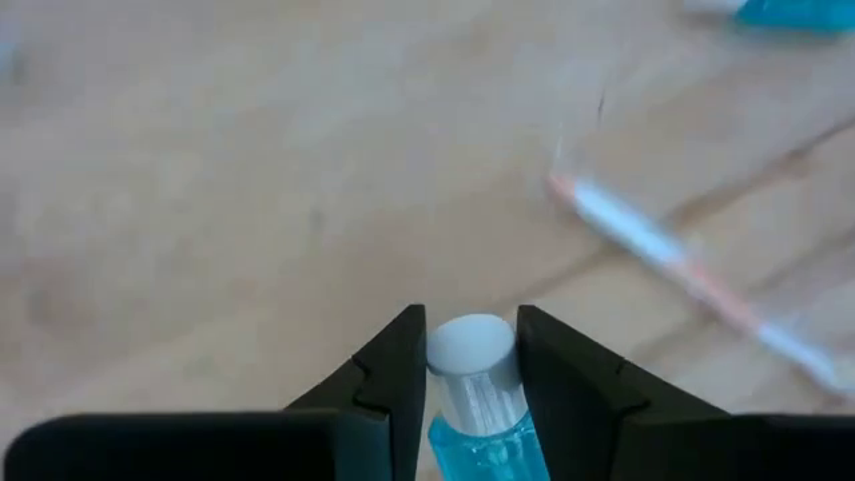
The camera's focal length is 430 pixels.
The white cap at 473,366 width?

About 1.8 cm.

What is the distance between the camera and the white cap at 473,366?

About 9.6 cm.

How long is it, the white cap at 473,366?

About 2.9 cm.

